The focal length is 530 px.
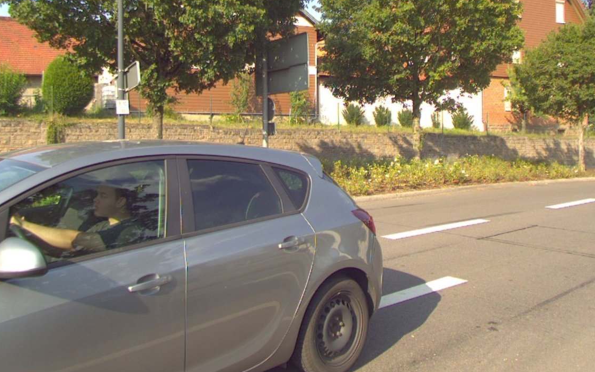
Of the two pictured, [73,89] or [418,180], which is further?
[73,89]

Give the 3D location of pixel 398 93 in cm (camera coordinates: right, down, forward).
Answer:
(363, -324, 1908)

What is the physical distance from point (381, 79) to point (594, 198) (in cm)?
672

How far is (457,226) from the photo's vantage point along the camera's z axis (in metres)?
9.21

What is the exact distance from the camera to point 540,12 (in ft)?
116

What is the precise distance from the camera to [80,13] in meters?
10.8

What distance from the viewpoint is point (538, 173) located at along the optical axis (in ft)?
67.0

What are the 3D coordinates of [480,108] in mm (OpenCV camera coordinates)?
(11504, -4765, 33641)

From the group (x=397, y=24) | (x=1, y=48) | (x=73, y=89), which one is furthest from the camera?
(x=1, y=48)

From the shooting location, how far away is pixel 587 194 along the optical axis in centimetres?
1519

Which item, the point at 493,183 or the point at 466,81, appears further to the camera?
the point at 466,81

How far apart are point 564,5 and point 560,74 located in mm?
16888

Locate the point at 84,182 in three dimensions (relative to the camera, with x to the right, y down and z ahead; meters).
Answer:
(-1.00, -0.02, 2.41)

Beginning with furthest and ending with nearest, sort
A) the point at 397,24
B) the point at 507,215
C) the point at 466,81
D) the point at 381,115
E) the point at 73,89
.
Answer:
the point at 381,115 → the point at 73,89 → the point at 466,81 → the point at 397,24 → the point at 507,215

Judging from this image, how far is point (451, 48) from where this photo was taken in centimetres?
1744

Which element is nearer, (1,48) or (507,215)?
(507,215)

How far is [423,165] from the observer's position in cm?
1723

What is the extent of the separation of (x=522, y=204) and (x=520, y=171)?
7.39 meters

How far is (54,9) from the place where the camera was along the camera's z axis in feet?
34.8

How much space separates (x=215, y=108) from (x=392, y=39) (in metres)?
12.7

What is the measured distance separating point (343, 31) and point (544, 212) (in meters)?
10.7

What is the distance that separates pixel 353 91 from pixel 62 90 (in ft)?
38.0

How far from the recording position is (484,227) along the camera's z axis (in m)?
9.26
